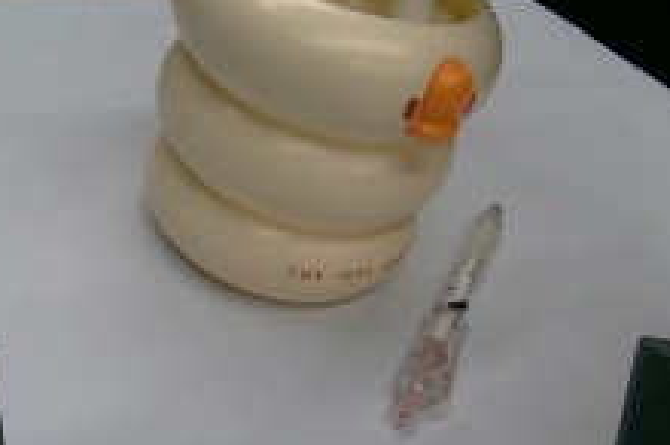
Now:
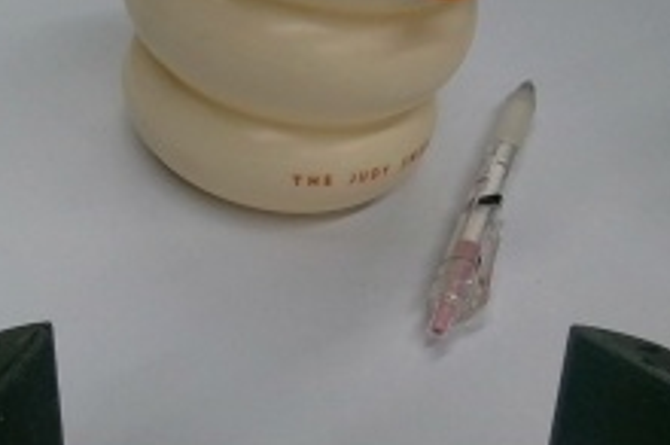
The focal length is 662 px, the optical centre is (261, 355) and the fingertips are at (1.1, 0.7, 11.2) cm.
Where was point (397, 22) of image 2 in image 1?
[386, 153]
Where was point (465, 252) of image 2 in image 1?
[432, 348]
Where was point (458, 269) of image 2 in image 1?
[425, 363]
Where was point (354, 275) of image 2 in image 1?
[335, 360]
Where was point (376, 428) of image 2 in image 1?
out of view
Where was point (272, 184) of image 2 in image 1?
[269, 273]
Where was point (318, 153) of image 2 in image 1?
[311, 252]
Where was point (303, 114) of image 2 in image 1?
[301, 218]
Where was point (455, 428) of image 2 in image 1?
out of view
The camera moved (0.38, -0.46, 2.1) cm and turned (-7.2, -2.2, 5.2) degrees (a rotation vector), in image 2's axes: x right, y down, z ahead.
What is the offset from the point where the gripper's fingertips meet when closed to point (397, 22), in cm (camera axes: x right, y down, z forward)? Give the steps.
Same point in image 1: (386, 153)
Lens distortion: small, but the parallax is too slight for a reliable depth
Depth by eye ≈ 15.7 cm
Right of the camera = (x − centre x) × depth ÷ focal length = (397 − 261) × 15.7 ÷ 662 = 3.2 cm
Down from the camera = (y − centre y) × depth ÷ focal length = (22 − 355) × 15.7 ÷ 662 = -7.9 cm
From the fingertips = (right, down, depth) − fingertips = (3.2, -7.9, 15.7) − (1.1, 0.7, 11.2) = (2.1, -8.6, 4.5) cm
Between the fingers? no
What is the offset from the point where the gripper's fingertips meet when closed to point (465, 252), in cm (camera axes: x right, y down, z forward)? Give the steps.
Same point in image 1: (432, 348)
Lens distortion: small
With the camera's turn undone = (432, 348) rotated by (7.2, 2.2, -5.2) degrees = (456, 247)
Disparity in x = 456 − 465 = -9 px, too small to triangulate
Depth by eye ≈ 19.8 cm
Right of the camera = (x − centre x) × depth ÷ focal length = (465 − 261) × 19.8 ÷ 662 = 6.1 cm
Down from the camera = (y − centre y) × depth ÷ focal length = (252 − 355) × 19.8 ÷ 662 = -3.1 cm
From the fingertips = (right, down, depth) − fingertips = (6.1, -3.1, 19.8) − (1.1, 0.7, 11.2) = (5.0, -3.8, 8.6) cm
Between the fingers? no
